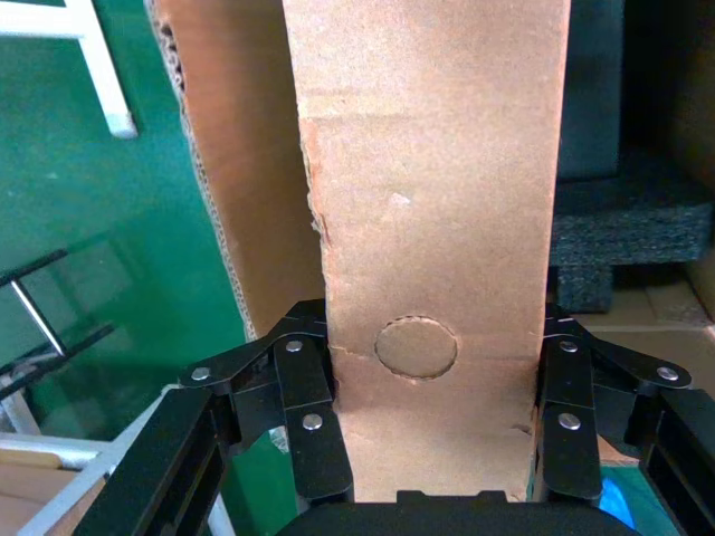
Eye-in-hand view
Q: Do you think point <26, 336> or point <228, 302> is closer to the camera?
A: point <228, 302>
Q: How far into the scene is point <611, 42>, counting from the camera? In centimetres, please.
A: 36
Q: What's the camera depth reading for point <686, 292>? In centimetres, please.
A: 37
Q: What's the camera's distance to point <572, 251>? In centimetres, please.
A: 34
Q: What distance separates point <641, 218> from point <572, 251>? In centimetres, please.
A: 5
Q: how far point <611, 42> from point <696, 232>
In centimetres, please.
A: 16
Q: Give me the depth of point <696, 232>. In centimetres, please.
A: 32
